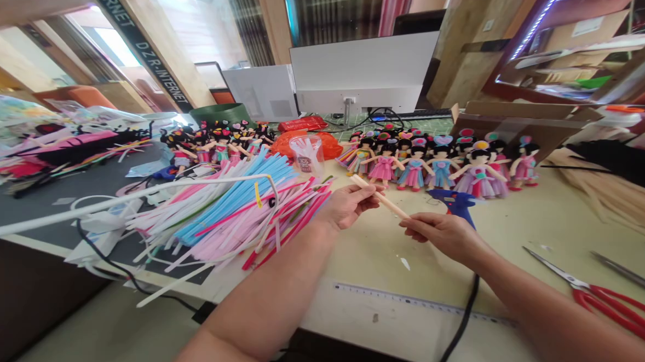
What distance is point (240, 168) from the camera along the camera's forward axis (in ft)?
1.509

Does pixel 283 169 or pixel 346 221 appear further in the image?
pixel 283 169

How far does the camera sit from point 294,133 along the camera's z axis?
0.643 metres

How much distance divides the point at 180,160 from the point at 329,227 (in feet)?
1.993

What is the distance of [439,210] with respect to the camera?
383mm

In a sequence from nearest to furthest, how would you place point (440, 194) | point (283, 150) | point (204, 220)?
point (204, 220) → point (440, 194) → point (283, 150)

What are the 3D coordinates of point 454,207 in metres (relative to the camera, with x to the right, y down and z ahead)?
(0.243, 0.064, 0.327)

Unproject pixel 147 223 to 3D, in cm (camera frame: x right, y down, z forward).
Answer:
(-33.6, 10.7, 32.5)

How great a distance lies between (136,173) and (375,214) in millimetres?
858

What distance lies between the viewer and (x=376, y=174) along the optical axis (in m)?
0.449

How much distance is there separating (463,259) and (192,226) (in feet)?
1.369

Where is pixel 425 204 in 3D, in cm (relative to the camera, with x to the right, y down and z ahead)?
(23.6, 7.2, 40.2)

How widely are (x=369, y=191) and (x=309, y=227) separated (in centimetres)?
12.8

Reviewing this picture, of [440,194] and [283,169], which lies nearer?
[440,194]

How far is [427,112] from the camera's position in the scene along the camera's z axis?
2.870 feet

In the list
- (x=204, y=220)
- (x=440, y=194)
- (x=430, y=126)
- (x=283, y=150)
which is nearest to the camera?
(x=204, y=220)

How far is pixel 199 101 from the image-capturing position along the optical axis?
3030mm

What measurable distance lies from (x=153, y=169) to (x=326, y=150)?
0.669 meters

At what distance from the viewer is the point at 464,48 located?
4.717 ft

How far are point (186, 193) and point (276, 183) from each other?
0.672 ft

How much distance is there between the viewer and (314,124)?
0.825m

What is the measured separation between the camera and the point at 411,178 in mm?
427

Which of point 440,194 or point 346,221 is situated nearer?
point 346,221
